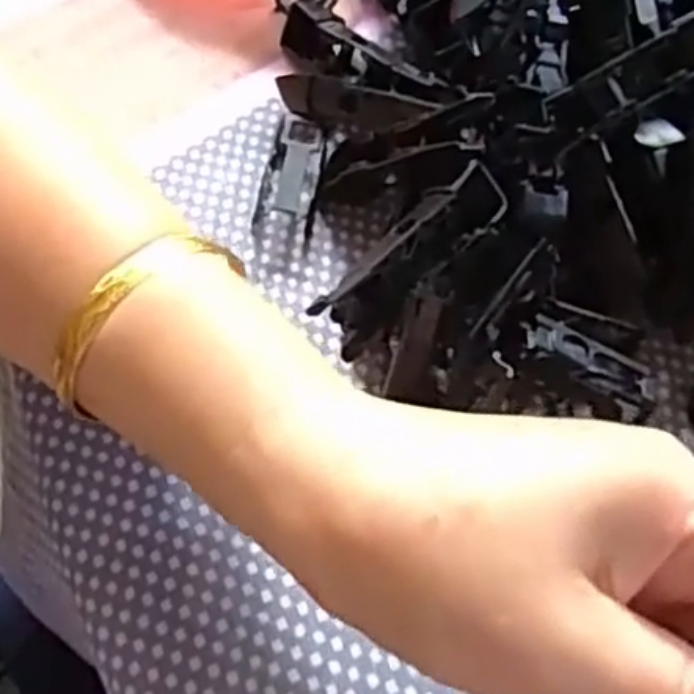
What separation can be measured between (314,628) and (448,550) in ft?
0.297

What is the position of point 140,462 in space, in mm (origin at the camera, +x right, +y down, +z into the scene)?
(-59, 31, 273)

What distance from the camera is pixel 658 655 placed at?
7.43 inches

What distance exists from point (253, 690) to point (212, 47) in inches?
8.32

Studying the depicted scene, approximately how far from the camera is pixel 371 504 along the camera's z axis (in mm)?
187

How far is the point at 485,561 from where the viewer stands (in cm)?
18.1

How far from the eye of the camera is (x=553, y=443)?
0.198 m

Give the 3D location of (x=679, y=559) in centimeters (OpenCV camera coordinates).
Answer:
(6.2, 3.8, 19.2)

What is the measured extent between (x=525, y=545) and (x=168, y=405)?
0.259 feet

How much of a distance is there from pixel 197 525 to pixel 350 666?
53 mm

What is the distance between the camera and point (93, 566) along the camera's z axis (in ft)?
0.859

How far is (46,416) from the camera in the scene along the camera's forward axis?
10.89 inches

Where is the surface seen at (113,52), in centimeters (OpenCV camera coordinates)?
(-8.5, -10.7, 32.8)

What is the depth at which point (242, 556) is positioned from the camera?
26.6cm

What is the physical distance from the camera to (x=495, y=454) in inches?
7.70

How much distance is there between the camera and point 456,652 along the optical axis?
18.5 cm
